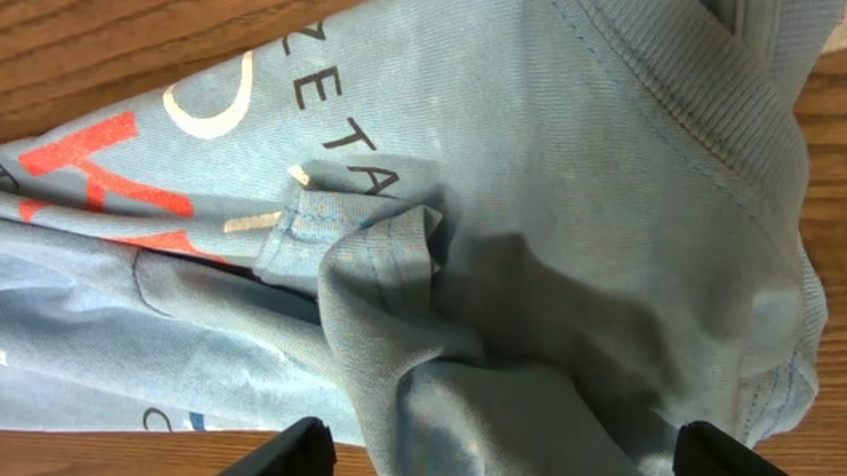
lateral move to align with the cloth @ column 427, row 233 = 2.0 cm to the left
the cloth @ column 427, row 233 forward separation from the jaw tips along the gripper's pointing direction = 5.7 cm
